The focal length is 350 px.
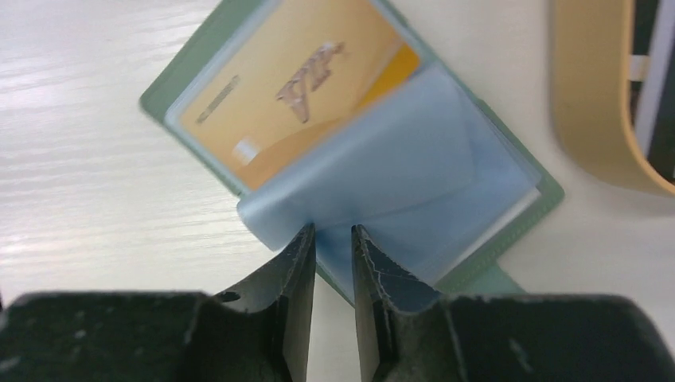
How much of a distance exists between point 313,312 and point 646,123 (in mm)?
153

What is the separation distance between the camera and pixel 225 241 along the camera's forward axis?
0.16 meters

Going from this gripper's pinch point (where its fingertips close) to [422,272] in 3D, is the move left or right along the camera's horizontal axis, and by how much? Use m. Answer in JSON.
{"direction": "right", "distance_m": 0.039}

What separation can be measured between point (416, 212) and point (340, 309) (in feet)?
0.19

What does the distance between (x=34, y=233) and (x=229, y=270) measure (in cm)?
9.3

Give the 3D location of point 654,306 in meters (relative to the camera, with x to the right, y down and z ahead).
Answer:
(0.148, 0.053, 0.158)

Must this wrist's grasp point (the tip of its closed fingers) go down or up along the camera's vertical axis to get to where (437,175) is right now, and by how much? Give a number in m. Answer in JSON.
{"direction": "up", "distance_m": 0.023}

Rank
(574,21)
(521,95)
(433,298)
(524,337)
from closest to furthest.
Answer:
(524,337), (433,298), (574,21), (521,95)

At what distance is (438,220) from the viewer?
144mm

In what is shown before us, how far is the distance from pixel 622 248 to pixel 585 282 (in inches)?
0.86

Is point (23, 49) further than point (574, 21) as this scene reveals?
Yes

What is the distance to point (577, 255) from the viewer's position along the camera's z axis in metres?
0.15

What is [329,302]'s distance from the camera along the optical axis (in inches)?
6.29

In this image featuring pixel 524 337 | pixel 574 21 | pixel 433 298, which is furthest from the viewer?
pixel 574 21

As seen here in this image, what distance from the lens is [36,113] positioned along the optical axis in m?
0.15

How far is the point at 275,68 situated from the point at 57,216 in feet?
0.40

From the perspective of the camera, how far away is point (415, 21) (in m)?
0.14

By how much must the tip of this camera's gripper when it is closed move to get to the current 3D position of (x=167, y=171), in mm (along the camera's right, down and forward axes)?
(-73, -26, 3)

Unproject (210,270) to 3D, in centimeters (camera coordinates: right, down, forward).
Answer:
(-5.8, 3.6, 16.0)

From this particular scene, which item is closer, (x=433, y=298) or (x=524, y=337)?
(x=524, y=337)

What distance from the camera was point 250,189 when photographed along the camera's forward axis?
0.467 feet

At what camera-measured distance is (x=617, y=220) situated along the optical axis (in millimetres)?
152

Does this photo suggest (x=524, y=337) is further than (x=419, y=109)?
No

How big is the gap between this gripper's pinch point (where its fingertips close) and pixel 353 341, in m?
0.06

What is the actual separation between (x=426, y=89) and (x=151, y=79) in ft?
0.38

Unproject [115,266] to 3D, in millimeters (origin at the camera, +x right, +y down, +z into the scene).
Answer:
(-103, 35, 160)

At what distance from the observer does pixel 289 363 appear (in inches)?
3.04
